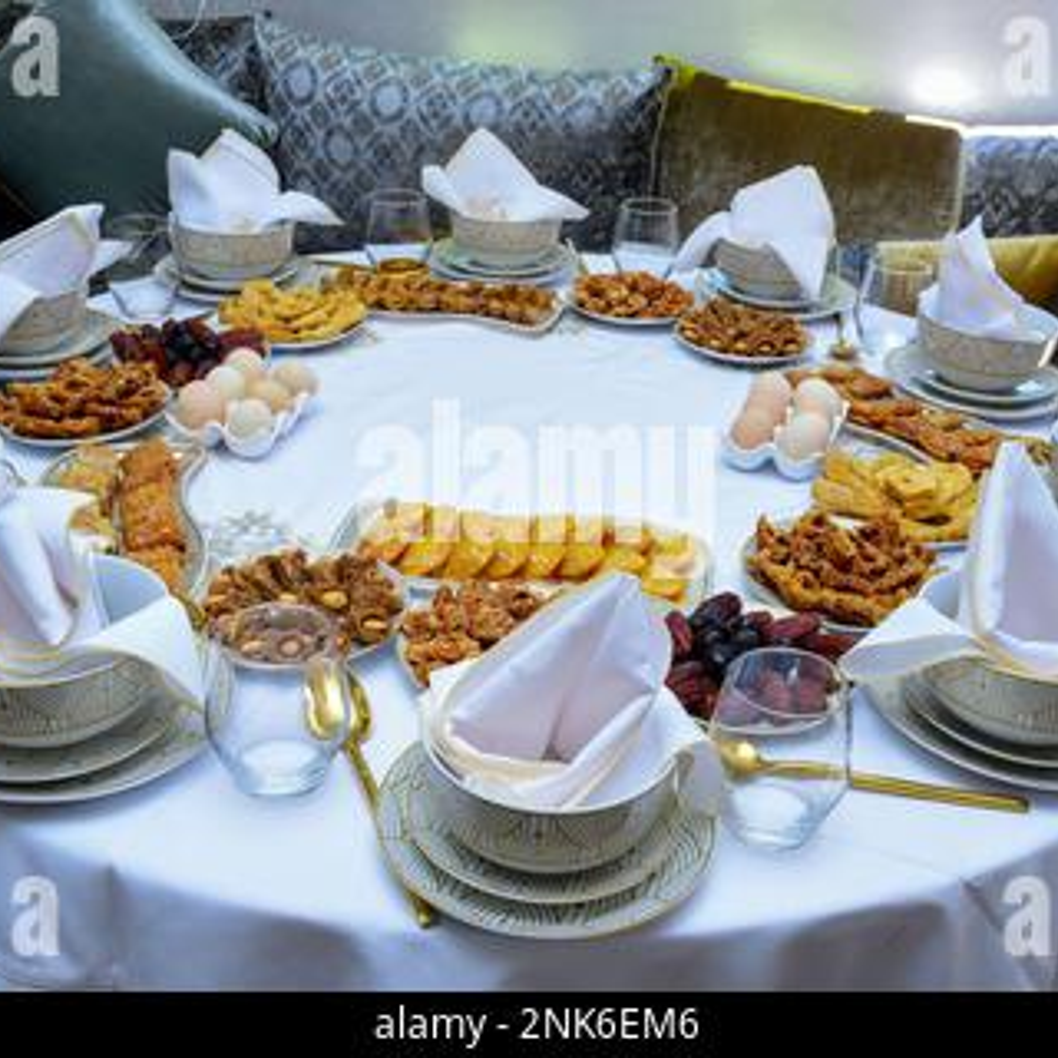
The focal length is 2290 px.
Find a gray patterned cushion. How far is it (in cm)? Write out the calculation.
Location: (438, 110)
Edges: (269, 110), (656, 137)
Size in the image = √((656 - 269)² + (137 - 110)²) = 388 px
Physical size ≈ 63.2 cm
Depth = focal length · physical size / size in the image = 2290 · 63.2 / 388 = 373.0 cm
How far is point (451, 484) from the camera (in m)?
2.273
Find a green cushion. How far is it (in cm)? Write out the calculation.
Location: (808, 133)
Edges: (662, 127), (960, 190)
Size in the image = √((960 - 662)² + (190 - 127)²) = 305 px
Physical size ≈ 47.1 cm
Depth = focal length · physical size / size in the image = 2290 · 47.1 / 305 = 353.6 cm
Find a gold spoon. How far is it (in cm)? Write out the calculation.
Location: (864, 781)
Edges: (719, 752), (1029, 808)
Size in the image = √((1029 - 719)² + (808 - 752)²) = 315 px
Physical size ≈ 24.0 cm
Depth = focal length · physical size / size in the image = 2290 · 24.0 / 315 = 174.5 cm
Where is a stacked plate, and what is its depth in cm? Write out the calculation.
Location: (537, 891)
Edges: (385, 844), (692, 891)
Size in the image = √((692 - 385)² + (891 - 844)²) = 311 px
Physical size ≈ 23.0 cm
Depth = focal length · physical size / size in the image = 2290 · 23.0 / 311 = 169.4 cm
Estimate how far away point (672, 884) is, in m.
1.697
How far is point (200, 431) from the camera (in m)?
2.311
